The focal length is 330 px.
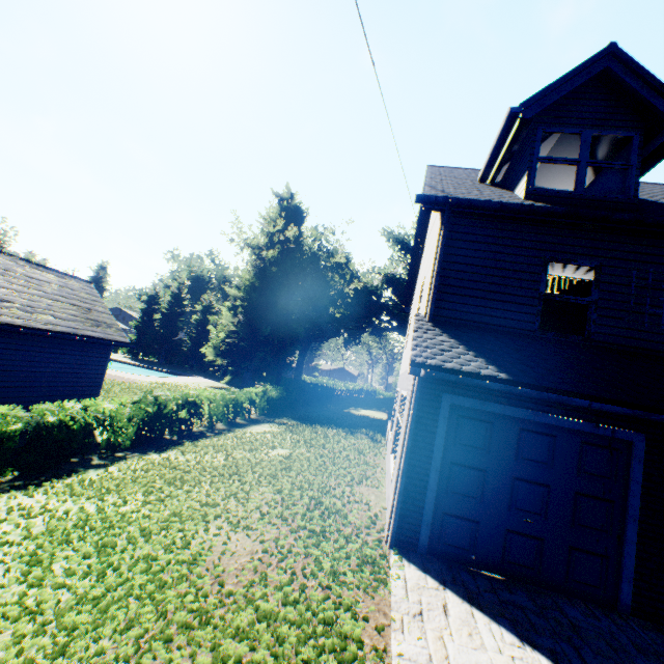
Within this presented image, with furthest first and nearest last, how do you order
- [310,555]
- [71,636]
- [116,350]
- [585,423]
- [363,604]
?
[116,350] > [585,423] > [310,555] > [363,604] > [71,636]

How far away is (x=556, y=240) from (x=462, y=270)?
6.24 ft

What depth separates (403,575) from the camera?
537 centimetres

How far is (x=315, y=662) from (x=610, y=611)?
215 inches

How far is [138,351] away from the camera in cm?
5262

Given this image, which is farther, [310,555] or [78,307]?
[78,307]

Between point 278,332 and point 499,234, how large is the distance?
32.5 metres

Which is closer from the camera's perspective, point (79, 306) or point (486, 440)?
point (486, 440)

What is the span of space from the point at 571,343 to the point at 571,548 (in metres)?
3.63

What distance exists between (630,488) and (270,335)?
118ft

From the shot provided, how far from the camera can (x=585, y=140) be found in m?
7.04

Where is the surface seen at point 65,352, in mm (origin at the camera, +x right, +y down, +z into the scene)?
(-9531, 725, 11891)

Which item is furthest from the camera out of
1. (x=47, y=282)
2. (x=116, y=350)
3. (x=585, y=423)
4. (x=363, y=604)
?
(x=116, y=350)

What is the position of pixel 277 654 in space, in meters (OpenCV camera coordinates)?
(-0.57, 3.37, 3.47)

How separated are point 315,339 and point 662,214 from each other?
2380 inches

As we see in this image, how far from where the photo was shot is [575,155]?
851 centimetres

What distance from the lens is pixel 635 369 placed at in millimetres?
5629

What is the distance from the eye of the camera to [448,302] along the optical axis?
6797 millimetres

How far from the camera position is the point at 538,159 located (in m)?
7.18

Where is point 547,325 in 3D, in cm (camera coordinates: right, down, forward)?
(913, -29, 1409)

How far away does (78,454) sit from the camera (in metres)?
9.80

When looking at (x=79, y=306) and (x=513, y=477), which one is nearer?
(x=513, y=477)

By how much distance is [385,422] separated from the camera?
84.5 ft
